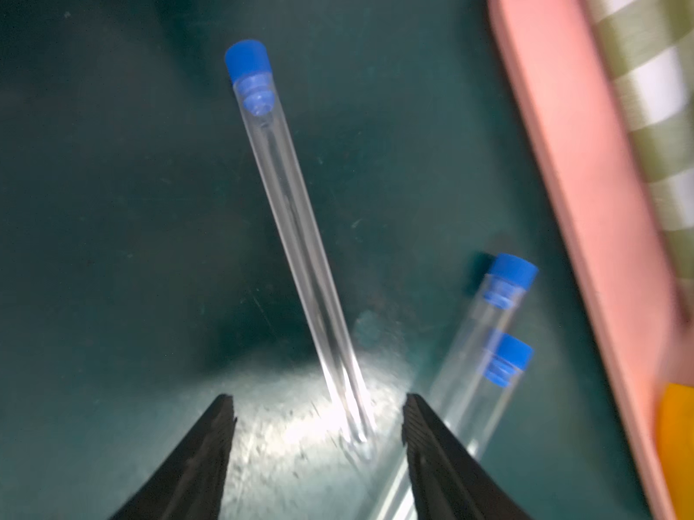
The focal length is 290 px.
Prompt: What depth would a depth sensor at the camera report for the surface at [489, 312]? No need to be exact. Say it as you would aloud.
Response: One hundred thirty-four millimetres

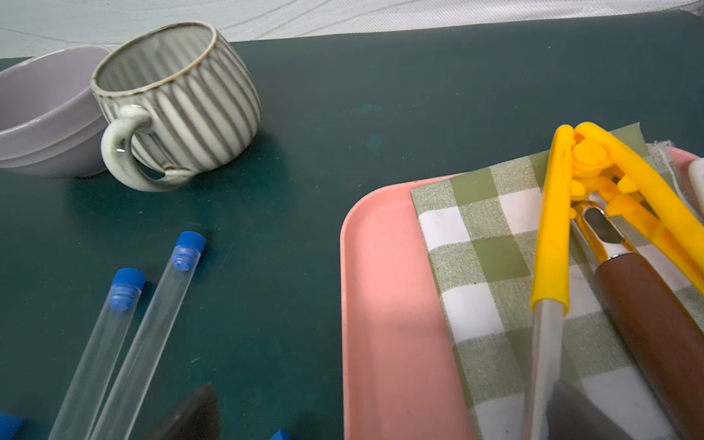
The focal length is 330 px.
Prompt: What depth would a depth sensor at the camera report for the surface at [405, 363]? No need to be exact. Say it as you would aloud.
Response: One hundred sixty-four millimetres

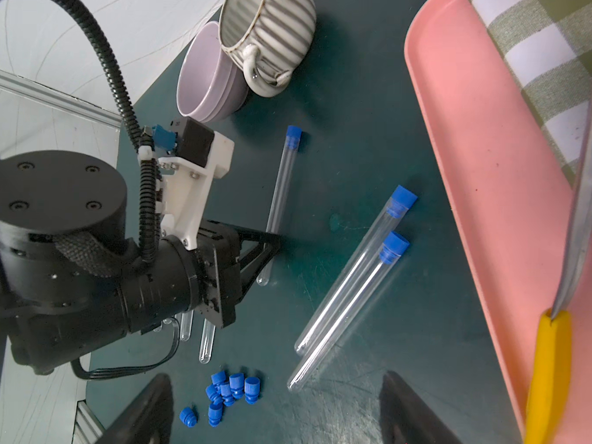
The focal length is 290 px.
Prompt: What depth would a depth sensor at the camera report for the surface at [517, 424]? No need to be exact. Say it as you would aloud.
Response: One hundred seventy-three millimetres

